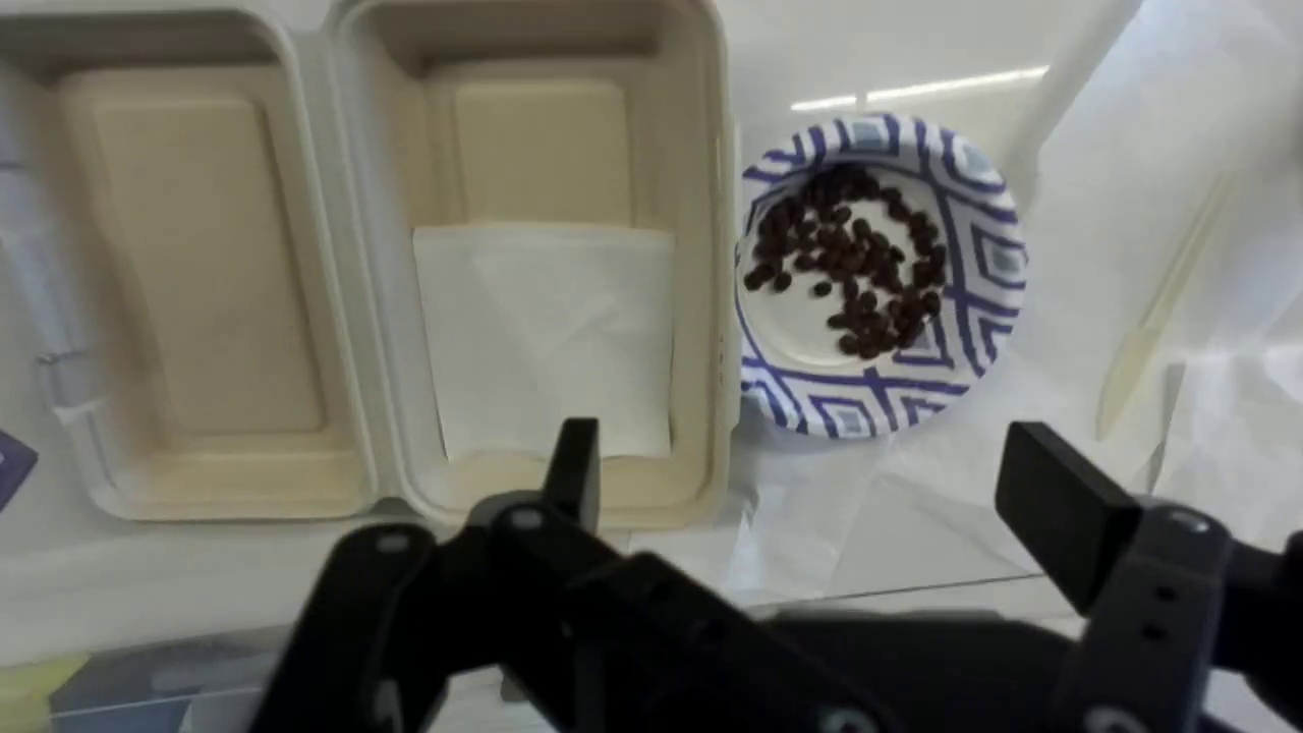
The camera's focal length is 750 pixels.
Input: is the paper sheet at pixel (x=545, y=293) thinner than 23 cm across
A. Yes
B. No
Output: A.
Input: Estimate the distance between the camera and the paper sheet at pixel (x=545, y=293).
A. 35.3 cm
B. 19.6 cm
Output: A.
